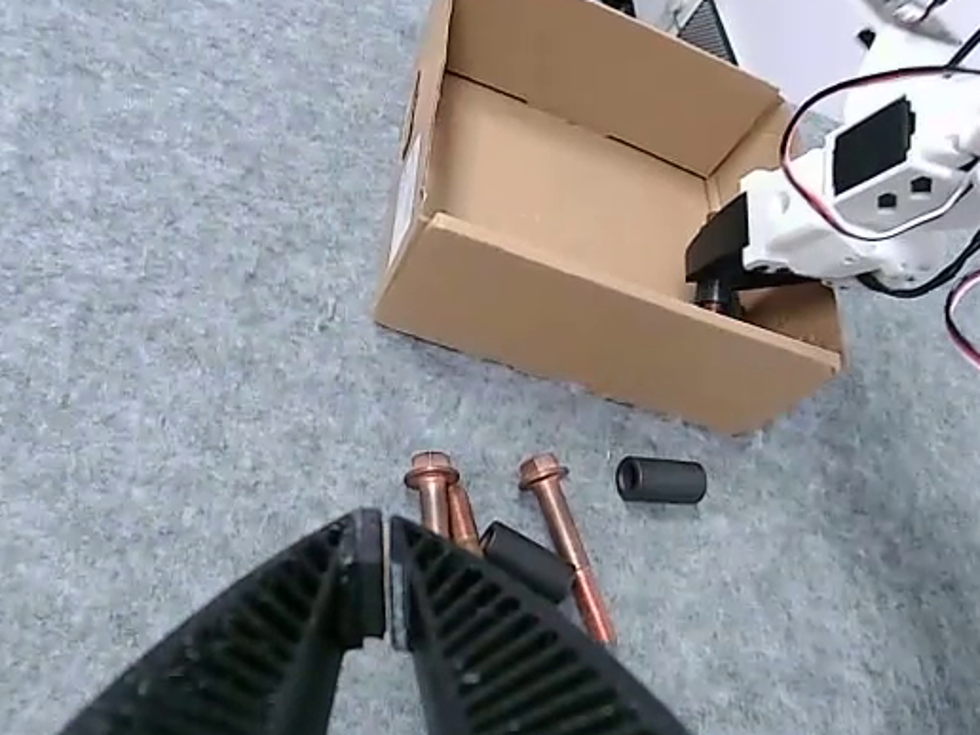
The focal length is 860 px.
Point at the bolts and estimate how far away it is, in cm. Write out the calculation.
Position in the image: (566, 542)
Endpoints: (533, 456), (610, 621)
Apparent size = √((610 - 533)² + (621 - 456)²) = 182 px
Physical size ≈ 6.7 cm
Distance = focal length × physical size / apparent size = 860 × 6.7 / 182 = 31.7 cm
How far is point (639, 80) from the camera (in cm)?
45.4
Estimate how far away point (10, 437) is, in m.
0.301
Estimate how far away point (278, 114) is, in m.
0.419
